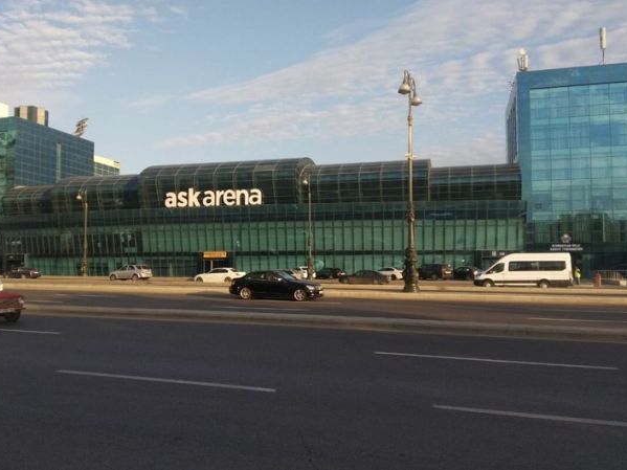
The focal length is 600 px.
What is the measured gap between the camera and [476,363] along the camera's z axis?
10.4m

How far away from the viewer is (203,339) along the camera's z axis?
13388mm

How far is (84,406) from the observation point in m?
7.31

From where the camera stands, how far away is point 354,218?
244 feet

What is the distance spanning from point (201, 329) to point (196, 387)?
709 cm

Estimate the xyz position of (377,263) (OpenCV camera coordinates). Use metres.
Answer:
(7.67, 3.40, 72.56)

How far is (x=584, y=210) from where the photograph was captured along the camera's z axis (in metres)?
80.1

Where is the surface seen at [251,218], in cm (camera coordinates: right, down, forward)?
(-787, -213, 7630)

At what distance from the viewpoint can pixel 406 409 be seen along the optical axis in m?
7.26

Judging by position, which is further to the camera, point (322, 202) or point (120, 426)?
point (322, 202)

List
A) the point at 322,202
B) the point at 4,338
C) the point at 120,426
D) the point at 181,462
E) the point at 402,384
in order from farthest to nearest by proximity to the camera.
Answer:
1. the point at 322,202
2. the point at 4,338
3. the point at 402,384
4. the point at 120,426
5. the point at 181,462

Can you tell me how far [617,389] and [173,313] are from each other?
1267 centimetres

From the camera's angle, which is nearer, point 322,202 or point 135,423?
point 135,423

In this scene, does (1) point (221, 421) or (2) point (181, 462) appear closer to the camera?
(2) point (181, 462)

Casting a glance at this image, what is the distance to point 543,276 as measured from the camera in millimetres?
40775

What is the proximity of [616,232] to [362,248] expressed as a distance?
33.5 metres

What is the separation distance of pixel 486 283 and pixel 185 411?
37.6 metres

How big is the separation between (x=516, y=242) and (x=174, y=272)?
42234mm

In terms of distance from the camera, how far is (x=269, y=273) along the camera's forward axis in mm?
27453

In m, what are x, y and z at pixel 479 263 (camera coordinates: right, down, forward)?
(19.40, 3.30, 70.71)

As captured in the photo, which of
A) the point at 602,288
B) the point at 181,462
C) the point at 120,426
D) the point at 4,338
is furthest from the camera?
the point at 602,288

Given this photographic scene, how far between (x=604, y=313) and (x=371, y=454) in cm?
1821

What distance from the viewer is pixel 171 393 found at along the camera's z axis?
8081mm
